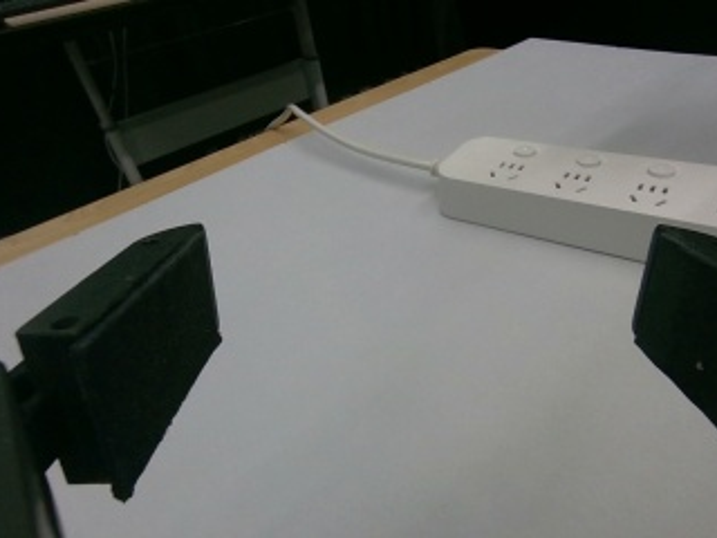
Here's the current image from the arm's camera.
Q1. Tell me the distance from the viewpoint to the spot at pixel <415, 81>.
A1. Somewhere near 62.6 centimetres.

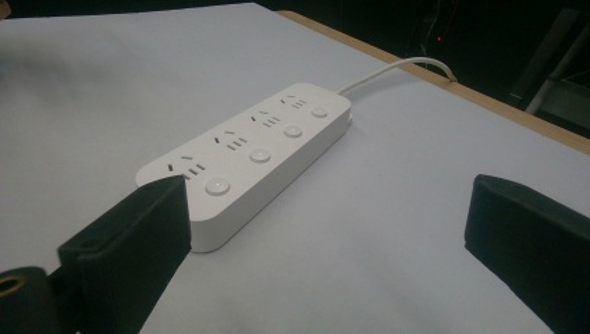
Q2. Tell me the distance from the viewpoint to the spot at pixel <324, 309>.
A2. Somewhere near 17.2 centimetres.

